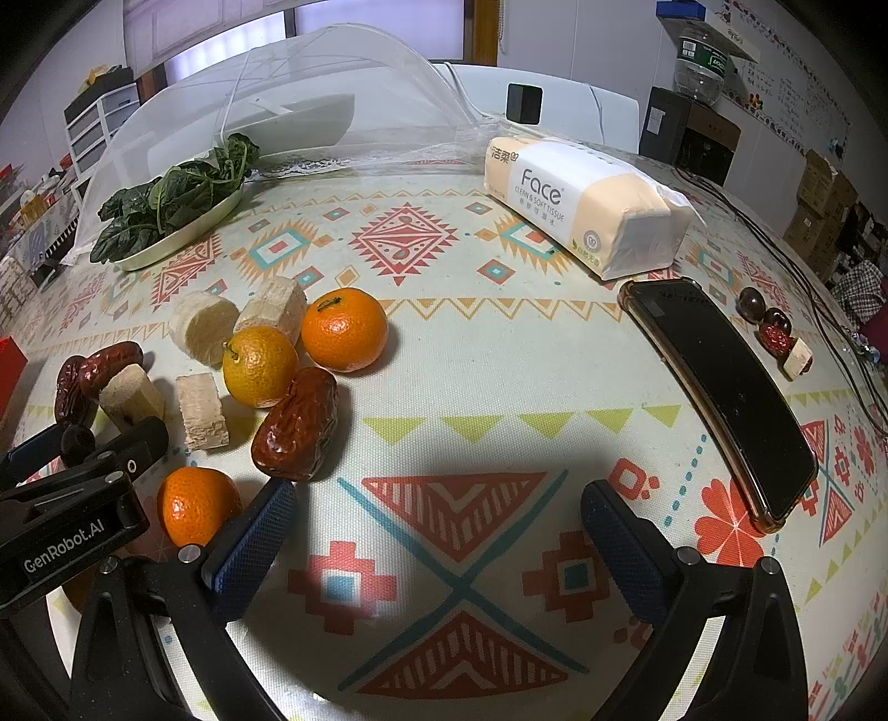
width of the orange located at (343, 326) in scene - 3.5 cm
